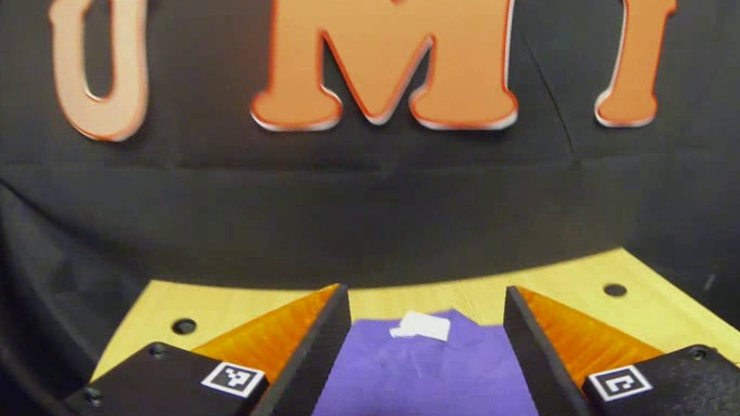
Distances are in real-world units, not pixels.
Distance between the point at x=584, y=337 and the point at x=504, y=278 please
No need to be exact.

60 centimetres

How far is the point at x=239, y=65 from where the picture was taken? No need to be exact.

37 centimetres

i need the depth for the point at x=303, y=112
No need to be exact.

40 centimetres

What's the camera's distance to the point at x=504, y=278? No need to be exact.

65 centimetres

Which has the larger distance to the camera, the point at x=584, y=337 or the point at x=370, y=116?

The point at x=370, y=116

Which is nearer in depth, the point at x=423, y=262 or the point at x=269, y=63?

The point at x=269, y=63

How far do you reckon the point at x=370, y=116 is from the point at x=303, y=112? No need to be exact.

8 centimetres

